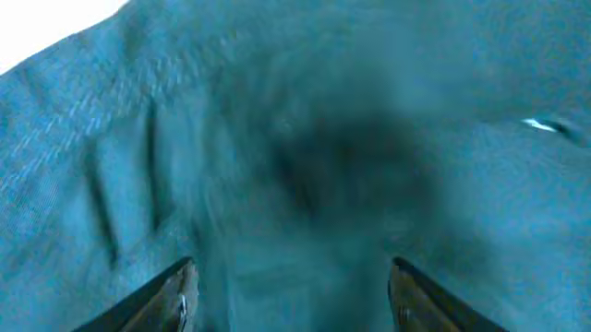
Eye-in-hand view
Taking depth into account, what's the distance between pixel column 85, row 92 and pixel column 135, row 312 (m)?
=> 0.083
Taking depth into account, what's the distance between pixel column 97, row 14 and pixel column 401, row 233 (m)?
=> 0.167
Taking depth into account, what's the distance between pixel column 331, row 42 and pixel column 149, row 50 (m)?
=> 0.077
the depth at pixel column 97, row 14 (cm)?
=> 10.2
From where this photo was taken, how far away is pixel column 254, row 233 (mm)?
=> 141
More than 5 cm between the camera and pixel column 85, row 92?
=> Yes.
